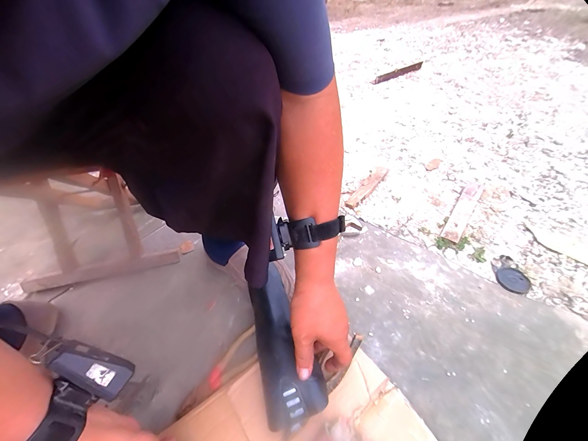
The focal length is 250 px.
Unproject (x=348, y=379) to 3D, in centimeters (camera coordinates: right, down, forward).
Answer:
(7.9, 23.3, 37.0)

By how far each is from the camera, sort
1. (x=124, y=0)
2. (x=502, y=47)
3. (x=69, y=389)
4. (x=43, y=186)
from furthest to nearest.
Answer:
(x=502, y=47) → (x=43, y=186) → (x=69, y=389) → (x=124, y=0)

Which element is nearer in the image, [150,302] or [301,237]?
[301,237]

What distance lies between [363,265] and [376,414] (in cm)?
26.3

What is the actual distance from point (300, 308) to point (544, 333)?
43.4cm

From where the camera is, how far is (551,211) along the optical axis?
24.65 inches

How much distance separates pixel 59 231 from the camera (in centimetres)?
53.4

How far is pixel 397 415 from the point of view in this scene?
0.34 meters

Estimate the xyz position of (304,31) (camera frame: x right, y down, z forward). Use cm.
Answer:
(0.9, -16.3, 21.7)

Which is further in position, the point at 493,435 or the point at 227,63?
the point at 493,435

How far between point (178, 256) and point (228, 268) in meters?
0.17

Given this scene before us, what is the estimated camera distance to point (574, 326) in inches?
17.01

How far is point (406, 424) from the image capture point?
335 mm

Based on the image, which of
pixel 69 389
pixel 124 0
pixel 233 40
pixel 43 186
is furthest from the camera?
pixel 43 186

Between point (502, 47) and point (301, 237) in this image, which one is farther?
point (502, 47)

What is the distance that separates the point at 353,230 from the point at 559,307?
15.69 inches

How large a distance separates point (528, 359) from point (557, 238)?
33.3 cm

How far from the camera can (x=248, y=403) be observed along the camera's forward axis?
0.36m

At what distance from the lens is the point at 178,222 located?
1.039ft

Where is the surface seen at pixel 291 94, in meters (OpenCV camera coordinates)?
(-0.002, -0.127, 0.255)

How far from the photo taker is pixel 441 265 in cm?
54.1

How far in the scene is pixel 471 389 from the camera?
38.3 centimetres

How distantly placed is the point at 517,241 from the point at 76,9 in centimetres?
77.6
